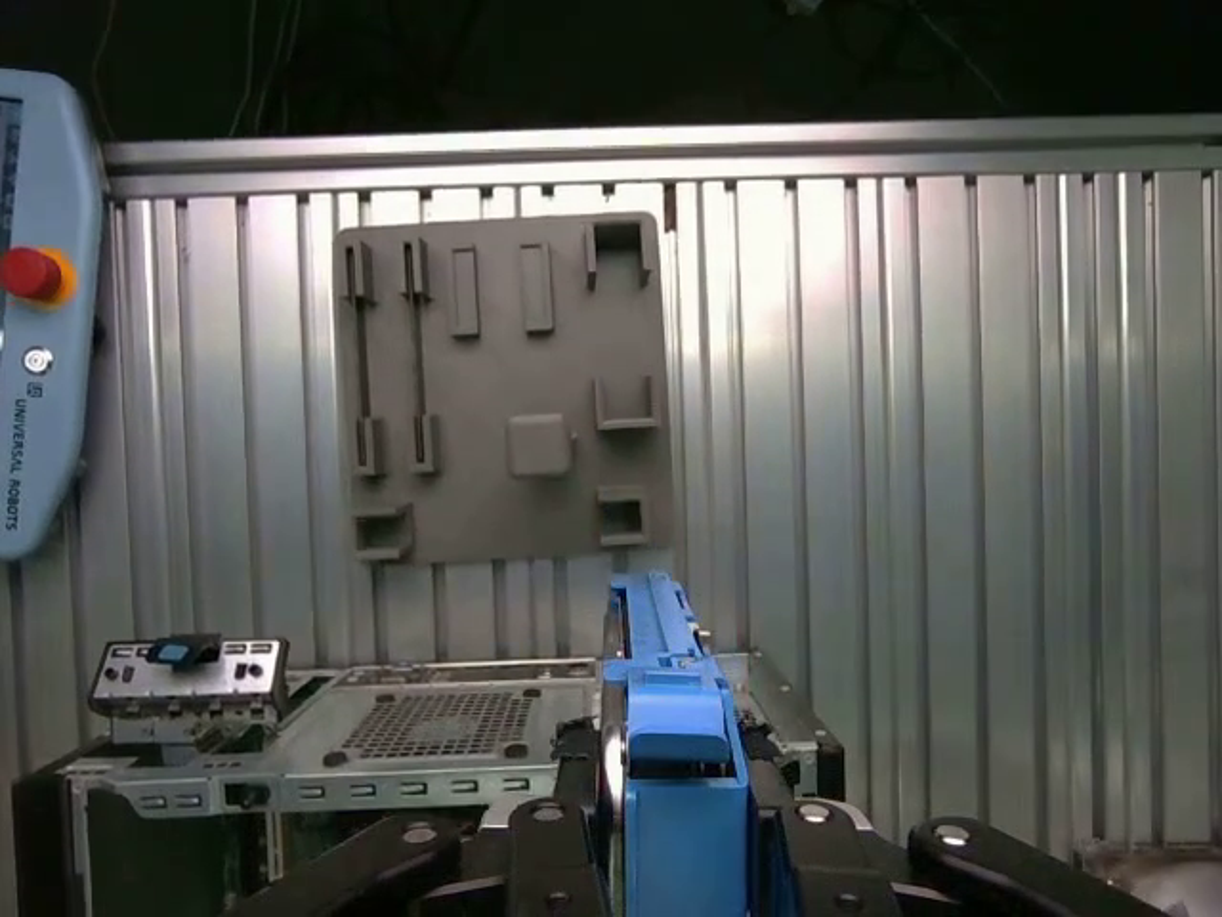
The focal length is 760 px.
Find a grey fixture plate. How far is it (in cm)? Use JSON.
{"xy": [506, 392], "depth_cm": 48.3}
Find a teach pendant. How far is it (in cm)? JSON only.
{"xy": [39, 325], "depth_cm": 44.9}
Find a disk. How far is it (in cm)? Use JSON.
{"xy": [669, 747], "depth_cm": 12.6}
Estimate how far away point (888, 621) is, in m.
0.50
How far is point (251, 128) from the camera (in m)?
1.27
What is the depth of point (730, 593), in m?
0.50
